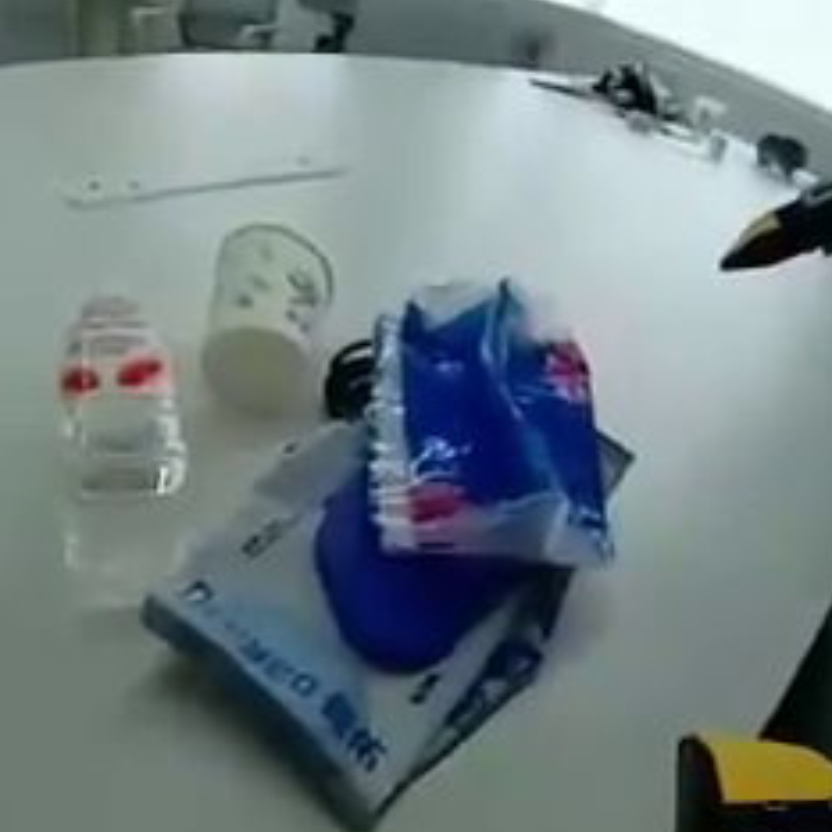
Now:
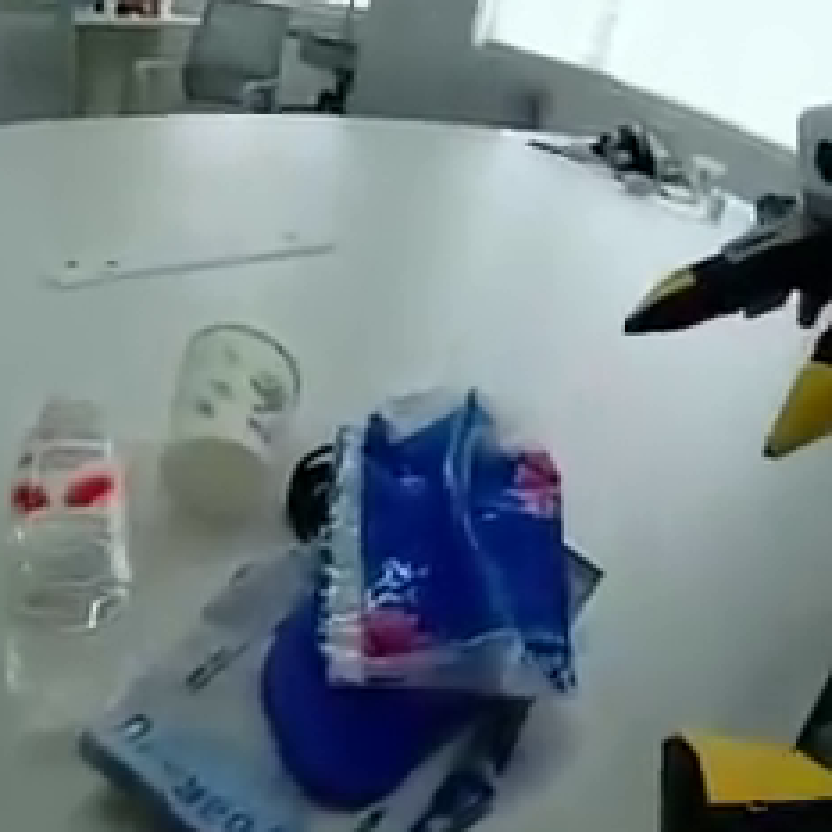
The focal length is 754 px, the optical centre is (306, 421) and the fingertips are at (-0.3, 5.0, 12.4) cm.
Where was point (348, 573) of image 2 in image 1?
[394, 447]
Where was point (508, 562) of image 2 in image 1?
[549, 433]
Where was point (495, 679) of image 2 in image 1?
[539, 545]
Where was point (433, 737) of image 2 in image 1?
[483, 603]
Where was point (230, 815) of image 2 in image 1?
[295, 675]
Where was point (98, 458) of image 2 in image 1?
[144, 344]
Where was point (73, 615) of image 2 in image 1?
[138, 484]
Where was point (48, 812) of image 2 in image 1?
[108, 684]
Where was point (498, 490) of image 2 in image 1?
[531, 376]
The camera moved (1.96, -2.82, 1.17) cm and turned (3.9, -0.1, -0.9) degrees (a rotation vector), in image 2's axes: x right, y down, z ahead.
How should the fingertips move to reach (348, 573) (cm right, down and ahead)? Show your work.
Same point in image 1: (394, 447)
Lens distortion: small
Without the rotation = (394, 447) rotated by (-3.9, 0.1, 0.9) degrees = (395, 500)
Disparity in y = 500 − 573 = -73 px
Pixels from centre = 500 − 421 = 79 px
Depth = (focal length × move down − pixels from centre × move ahead) ÷ disparity = (754 × (-2.82) − 79 × 1.17) ÷ (-73) = (-2126.28 − 92.43) ÷ (-73) = -2218.71 ÷ (-73) = 30.4 cm
Right of the camera = (x − centre x) × depth ÷ focal length = (348 − 306) × 30.4 ÷ 754 = 1.7 cm
Down from the camera = (y − centre y) × depth ÷ focal length = (573 − 421) × 30.4 ÷ 754 = 6.1 cm
From the fingertips = (right, down, depth) − fingertips = (1.7, 6.1, 30.4) − (-0.3, 5.0, 12.4) = (2.0, 1.1, 18.0) cm
If I closed now, would that point be between the fingertips? no
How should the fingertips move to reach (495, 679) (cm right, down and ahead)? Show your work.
Same point in image 1: (539, 545)
Lens distortion: too large to triangulate
Depth ≈ 25.5 cm
Right of the camera ≈ 6.8 cm
Down from the camera ≈ 9.3 cm
From the fingertips = (right, down, depth) − fingertips = (6.8, 9.3, 25.5) − (-0.3, 5.0, 12.4) = (7.1, 4.3, 13.1) cm
If I closed now, would that point be between the fingertips? no
